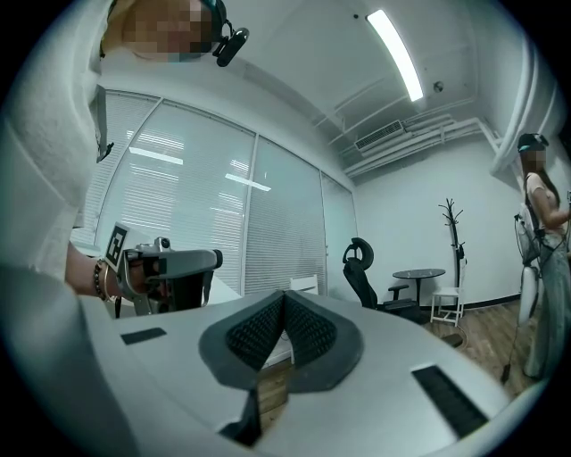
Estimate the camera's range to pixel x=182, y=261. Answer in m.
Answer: Depth: 0.13 metres.
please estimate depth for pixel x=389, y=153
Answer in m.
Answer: 1.97 metres from the camera.
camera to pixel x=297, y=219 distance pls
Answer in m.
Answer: 1.51 metres.
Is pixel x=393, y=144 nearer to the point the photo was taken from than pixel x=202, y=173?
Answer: No.
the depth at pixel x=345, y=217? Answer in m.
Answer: I'd say 2.27 metres.
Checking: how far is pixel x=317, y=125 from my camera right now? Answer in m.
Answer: Looks like 2.09 metres.
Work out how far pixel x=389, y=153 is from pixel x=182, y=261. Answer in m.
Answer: Roughly 3.02 metres in a straight line.
